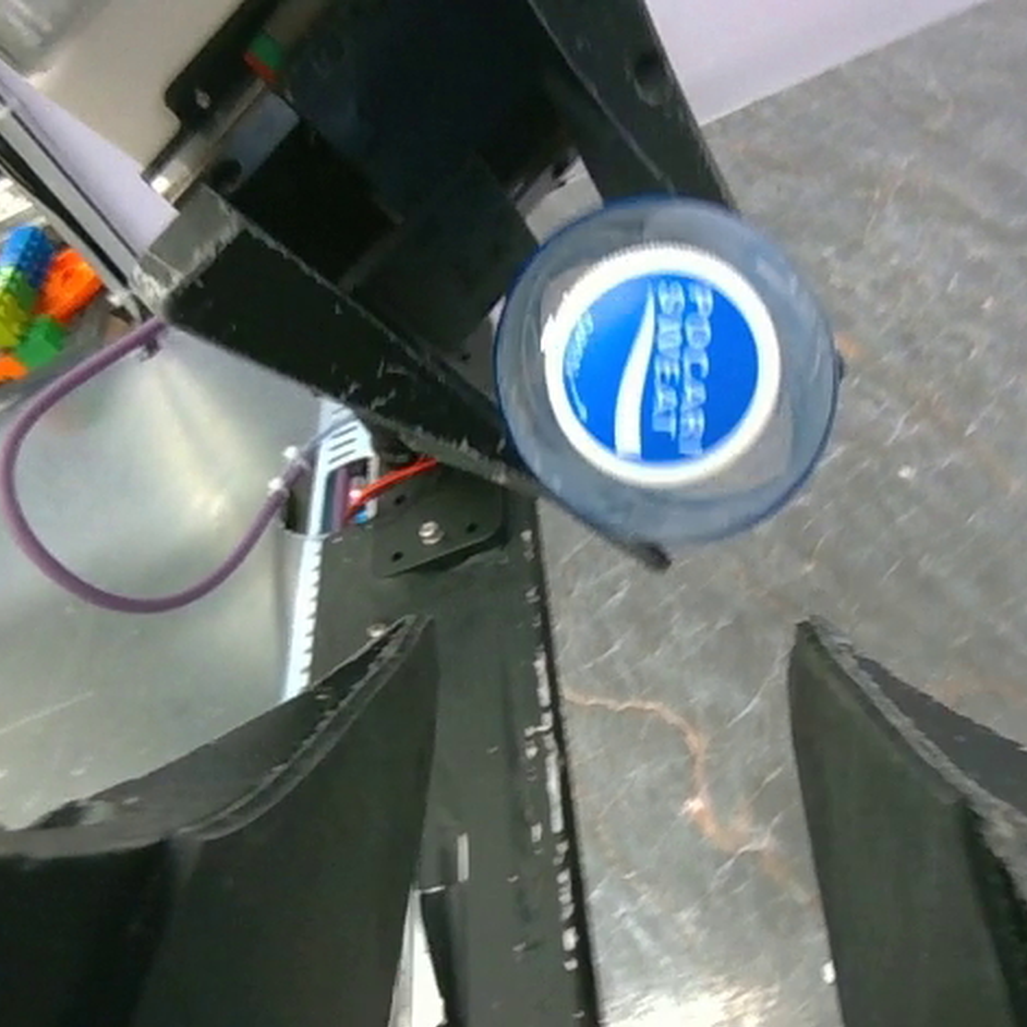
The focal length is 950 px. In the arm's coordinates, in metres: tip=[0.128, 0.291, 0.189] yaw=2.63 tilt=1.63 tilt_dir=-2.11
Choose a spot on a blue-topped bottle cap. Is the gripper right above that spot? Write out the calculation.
Blue-topped bottle cap: pixel (663, 358)
Spot straight below the gripper: (835, 982)
Gap right in the image ≈ 0.022 m (as if seen from straight overhead; perspective puts the point's pixel left of the landing spot)
Gap up in the image ≈ 0.010 m
Image right, in the arm's axes = (cos(yaw), sin(yaw)) = (cos(2.63), sin(2.63)) = (-0.872, 0.490)
Image up, in the arm's axes = (-sin(yaw), cos(yaw)) = (-0.490, -0.872)
Move = gap right × image right + gap up × image up = 0.022 × (-0.872, 0.490) + 0.010 × (-0.490, -0.872) = (-0.024, 0.002) m
New position = tip + move = (0.128, 0.291) + (-0.024, 0.002) = (0.104, 0.293) m
Distance to move = √((-0.024)² + 0.002²) = 0.024 m
Lined up (within 0.02 m)? 0.024 ≥ 0.02, so no
